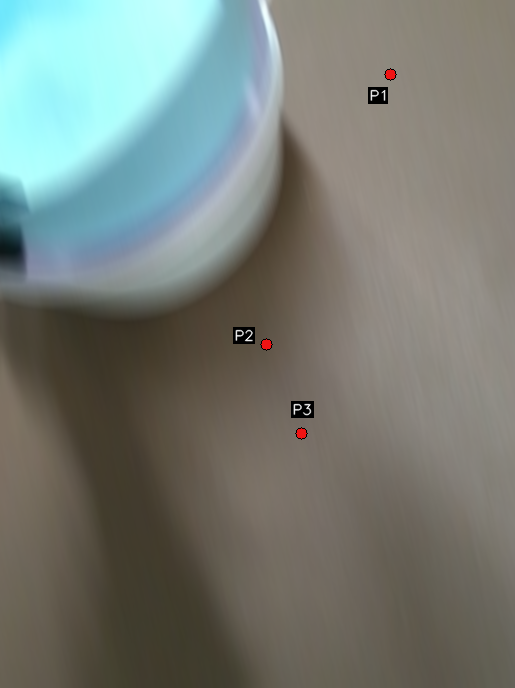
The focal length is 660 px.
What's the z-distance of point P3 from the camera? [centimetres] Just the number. 19.6
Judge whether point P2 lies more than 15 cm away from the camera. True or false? True
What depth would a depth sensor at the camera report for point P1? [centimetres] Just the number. 22.0
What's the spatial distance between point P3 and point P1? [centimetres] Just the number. 12.5
